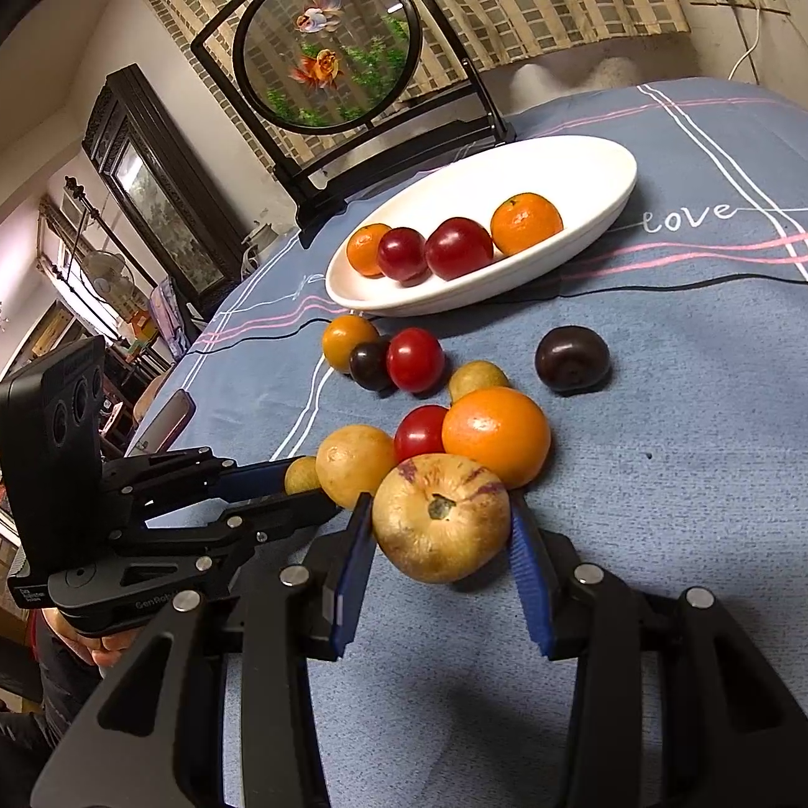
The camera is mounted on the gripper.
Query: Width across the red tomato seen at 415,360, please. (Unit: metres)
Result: 0.029 m.
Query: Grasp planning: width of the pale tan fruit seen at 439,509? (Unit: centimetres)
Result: 3.9 cm.
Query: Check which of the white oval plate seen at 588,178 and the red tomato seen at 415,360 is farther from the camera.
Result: The white oval plate.
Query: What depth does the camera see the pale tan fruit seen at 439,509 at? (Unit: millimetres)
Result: 101 mm.
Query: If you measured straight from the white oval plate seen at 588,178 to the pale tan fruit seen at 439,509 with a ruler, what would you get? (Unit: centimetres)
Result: 27.6 cm.
